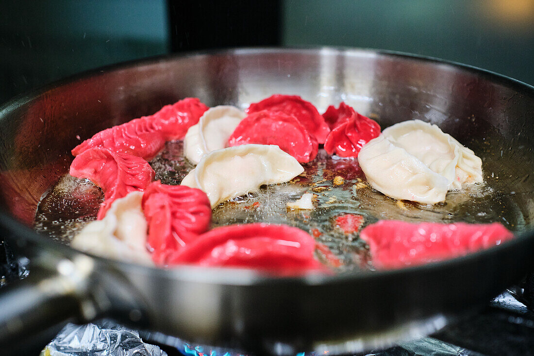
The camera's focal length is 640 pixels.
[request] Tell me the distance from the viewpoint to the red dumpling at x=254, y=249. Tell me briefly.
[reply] The depth is 33 centimeters.
